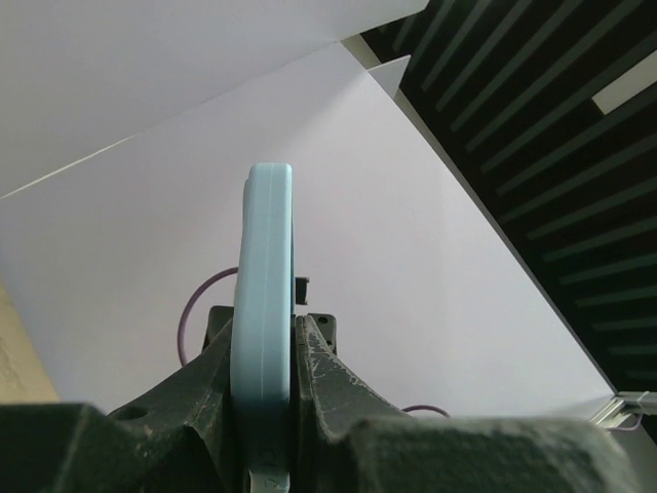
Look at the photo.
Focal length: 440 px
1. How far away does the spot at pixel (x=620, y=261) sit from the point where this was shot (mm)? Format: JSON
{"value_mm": 2291}
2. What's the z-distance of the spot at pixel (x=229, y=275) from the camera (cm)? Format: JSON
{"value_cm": 87.1}
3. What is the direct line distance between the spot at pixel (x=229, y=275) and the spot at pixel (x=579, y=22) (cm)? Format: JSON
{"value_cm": 193.0}
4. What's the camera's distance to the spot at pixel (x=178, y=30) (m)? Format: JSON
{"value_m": 0.742}
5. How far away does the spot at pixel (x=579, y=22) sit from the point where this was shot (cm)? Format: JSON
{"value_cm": 193.7}
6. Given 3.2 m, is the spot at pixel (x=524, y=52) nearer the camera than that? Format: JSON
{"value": true}
